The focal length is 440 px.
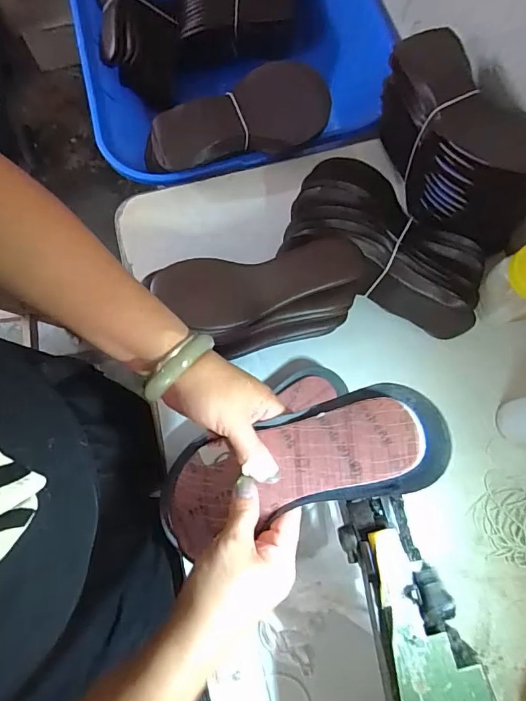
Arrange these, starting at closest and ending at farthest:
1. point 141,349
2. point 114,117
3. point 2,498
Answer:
point 2,498, point 141,349, point 114,117

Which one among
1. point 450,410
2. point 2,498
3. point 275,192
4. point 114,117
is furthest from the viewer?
point 114,117

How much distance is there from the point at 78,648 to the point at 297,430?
0.335m

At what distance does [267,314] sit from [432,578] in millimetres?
293

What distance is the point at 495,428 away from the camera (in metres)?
0.564

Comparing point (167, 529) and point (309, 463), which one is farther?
point (167, 529)

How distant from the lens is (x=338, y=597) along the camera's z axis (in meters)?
0.498

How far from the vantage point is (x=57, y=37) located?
5.233 feet

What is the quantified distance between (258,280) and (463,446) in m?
0.329

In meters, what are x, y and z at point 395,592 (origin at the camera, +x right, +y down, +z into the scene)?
(0.102, 0.186, 0.347)

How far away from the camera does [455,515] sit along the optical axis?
541mm

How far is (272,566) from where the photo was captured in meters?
0.310

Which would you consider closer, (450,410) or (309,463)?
(309,463)

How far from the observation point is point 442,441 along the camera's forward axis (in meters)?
0.298

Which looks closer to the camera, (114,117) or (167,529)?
(167,529)

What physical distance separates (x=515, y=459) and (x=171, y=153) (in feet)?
1.992

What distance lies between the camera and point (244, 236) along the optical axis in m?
0.644

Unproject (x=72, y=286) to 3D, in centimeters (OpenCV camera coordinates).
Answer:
(-14.6, -4.9, 32.9)

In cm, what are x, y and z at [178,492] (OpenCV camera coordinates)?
(-7.8, 13.0, 40.4)

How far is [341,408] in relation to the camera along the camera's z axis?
336 millimetres

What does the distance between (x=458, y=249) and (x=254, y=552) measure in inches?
17.12

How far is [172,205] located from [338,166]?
0.255 m

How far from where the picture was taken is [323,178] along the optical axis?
53.2cm
